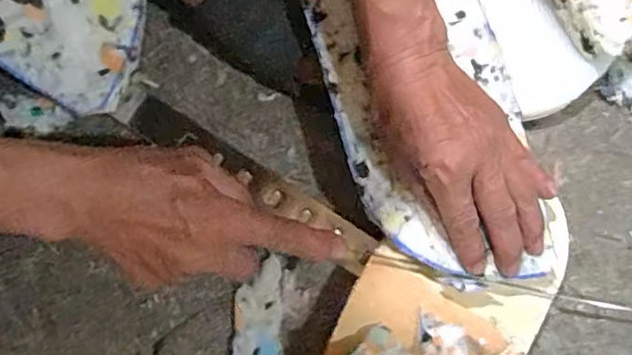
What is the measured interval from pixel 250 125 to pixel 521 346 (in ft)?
0.831

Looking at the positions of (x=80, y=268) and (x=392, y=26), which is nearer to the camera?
(x=392, y=26)

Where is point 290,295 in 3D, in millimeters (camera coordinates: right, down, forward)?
(-16, 84, 433)

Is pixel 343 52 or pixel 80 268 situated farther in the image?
pixel 80 268

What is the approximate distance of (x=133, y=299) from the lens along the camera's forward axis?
1.476 ft

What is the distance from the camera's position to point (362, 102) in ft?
1.313

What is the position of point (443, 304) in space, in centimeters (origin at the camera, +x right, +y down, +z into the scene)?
(8.7, 8.5, 39.4)

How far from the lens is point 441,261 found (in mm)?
376

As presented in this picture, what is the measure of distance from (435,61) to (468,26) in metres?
0.068

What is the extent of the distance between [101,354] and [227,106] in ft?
0.648

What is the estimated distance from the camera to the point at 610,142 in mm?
434

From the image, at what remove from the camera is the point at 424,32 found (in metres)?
0.349

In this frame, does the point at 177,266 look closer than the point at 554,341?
Yes

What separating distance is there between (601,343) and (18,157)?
38.8 cm

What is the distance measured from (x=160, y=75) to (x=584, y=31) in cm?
32.3

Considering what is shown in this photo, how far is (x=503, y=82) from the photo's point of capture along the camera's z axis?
0.394m

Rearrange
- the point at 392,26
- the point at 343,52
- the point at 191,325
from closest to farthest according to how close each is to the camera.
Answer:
the point at 392,26 → the point at 343,52 → the point at 191,325

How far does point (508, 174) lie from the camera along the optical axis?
34.7 centimetres

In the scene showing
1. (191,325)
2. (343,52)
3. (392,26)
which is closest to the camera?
(392,26)

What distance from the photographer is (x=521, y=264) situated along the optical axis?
1.224 feet

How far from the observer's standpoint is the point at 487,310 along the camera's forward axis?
39.4 cm

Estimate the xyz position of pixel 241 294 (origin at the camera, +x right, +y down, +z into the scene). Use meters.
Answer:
(-0.051, 0.082, 0.433)

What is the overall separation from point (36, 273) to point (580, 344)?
15.53 inches
